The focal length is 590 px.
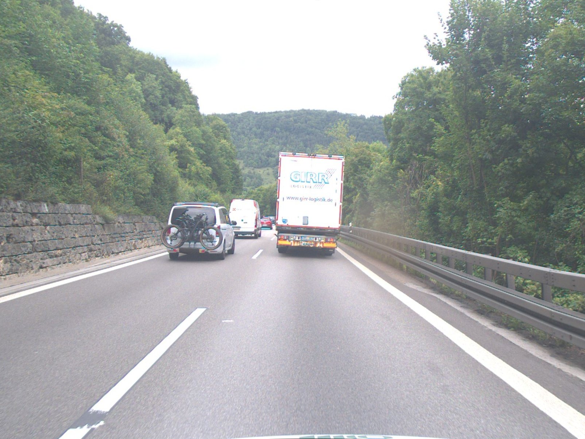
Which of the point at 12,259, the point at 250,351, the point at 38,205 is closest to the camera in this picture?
the point at 250,351

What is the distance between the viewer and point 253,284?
13.5 meters

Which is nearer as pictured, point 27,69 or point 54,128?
point 54,128

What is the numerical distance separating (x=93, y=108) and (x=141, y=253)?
5532 millimetres

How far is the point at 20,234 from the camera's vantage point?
14.2 m

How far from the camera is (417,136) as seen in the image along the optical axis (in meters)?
32.8

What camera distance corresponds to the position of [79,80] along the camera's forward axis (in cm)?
2286

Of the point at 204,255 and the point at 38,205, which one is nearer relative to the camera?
the point at 38,205

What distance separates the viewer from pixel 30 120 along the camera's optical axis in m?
15.7

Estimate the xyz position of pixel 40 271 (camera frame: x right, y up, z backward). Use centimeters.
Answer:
(-611, -120, -1460)

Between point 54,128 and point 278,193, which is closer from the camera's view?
point 54,128

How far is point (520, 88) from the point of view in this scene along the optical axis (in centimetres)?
1912

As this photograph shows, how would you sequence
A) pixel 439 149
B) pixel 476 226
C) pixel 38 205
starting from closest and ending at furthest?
pixel 38 205, pixel 476 226, pixel 439 149

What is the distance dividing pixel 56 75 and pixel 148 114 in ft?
31.2

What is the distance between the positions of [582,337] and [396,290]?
267 inches

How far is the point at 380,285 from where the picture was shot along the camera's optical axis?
1389 centimetres

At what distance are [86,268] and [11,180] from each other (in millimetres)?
3318

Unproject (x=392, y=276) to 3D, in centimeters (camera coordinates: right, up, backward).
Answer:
(288, -156, -1695)

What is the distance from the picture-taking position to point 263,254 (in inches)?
955

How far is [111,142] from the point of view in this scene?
78.1 ft

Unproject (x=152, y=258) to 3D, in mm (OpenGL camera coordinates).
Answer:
(-4932, -1295, -21030)

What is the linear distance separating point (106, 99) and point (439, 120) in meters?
17.2

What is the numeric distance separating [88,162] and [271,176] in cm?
666
